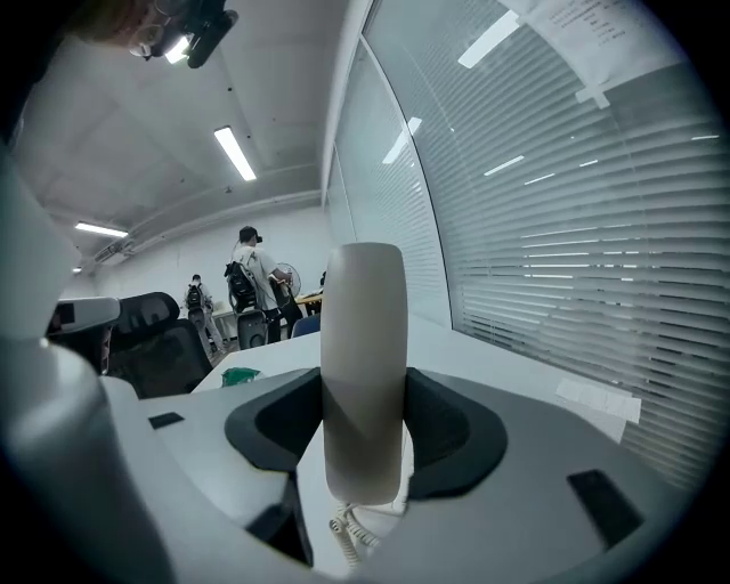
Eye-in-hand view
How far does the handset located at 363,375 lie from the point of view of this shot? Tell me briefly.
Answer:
Along the camera's viewing axis, the handset located at 363,375 is 0.082 m out.
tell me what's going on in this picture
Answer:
a gripper with dark jaws is holding a pale phone handset with a coiled cord above a white table, in an office-like room with blinds on one side and people in the background.
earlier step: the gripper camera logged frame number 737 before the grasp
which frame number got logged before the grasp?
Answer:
it was frame number 737.
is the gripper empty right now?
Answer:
no, it's holding something between its jaws.
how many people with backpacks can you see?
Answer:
two people
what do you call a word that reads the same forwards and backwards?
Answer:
a palindrome
